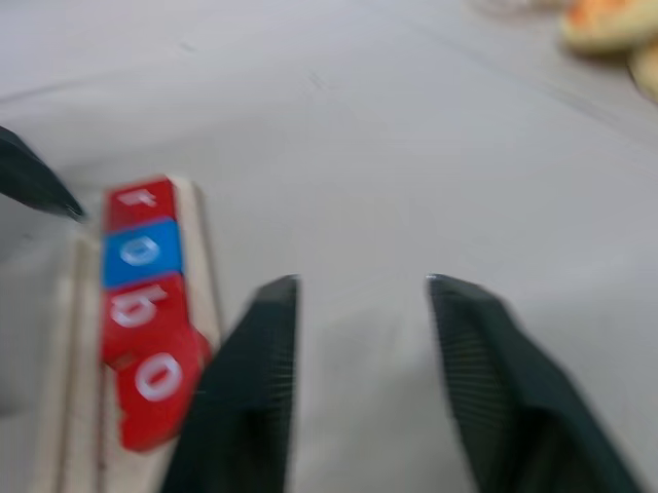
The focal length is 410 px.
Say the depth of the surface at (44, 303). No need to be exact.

It's about 17 cm away.

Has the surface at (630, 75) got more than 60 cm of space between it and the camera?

no

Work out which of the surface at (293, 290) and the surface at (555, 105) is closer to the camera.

The surface at (293, 290).

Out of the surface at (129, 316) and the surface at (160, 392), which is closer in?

The surface at (160, 392) is nearer.

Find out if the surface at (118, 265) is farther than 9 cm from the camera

yes

